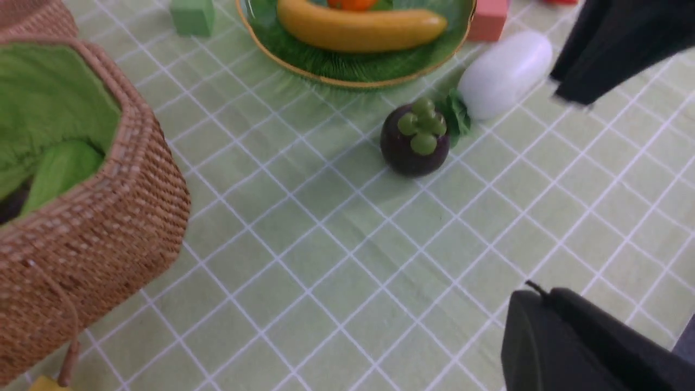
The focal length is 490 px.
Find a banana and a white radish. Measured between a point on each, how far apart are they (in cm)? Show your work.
Banana: pixel (358, 29), depth ≈ 48.4 cm
White radish: pixel (505, 74), depth ≈ 47.7 cm
Gap across the image ≈ 15.0 cm
Depth gap = 48.4 - 47.7 = 0.7 cm
Straight-line distance = √(gap across the image² + depth gap²) = √(15.0² + 0.7²) = 15.0 cm
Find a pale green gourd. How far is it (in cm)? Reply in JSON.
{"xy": [59, 168], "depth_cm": 37.6}
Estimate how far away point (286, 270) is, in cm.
41.4
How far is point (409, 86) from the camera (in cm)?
53.0
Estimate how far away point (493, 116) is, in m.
0.482
